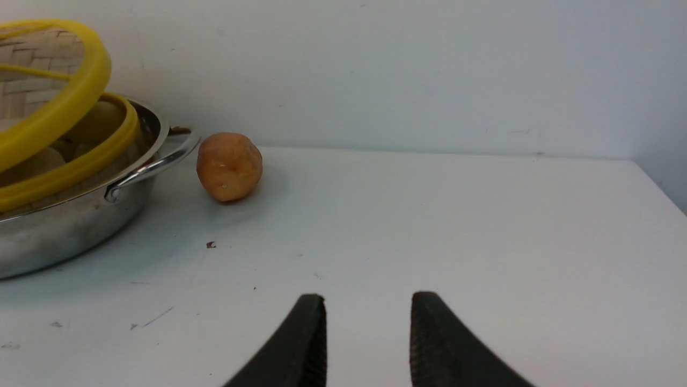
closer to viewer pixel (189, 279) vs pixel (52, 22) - Pixel (189, 279).
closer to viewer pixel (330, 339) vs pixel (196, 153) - Pixel (330, 339).
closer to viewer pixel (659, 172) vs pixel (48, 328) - Pixel (48, 328).
